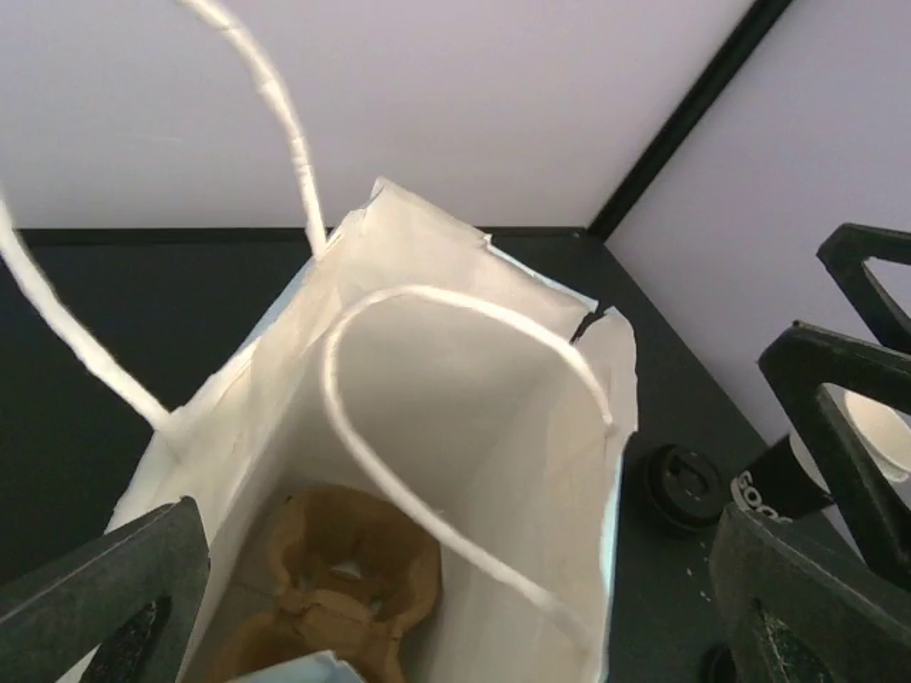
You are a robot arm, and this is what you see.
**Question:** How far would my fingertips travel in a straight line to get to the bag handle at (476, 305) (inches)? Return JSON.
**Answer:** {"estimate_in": 6.6}

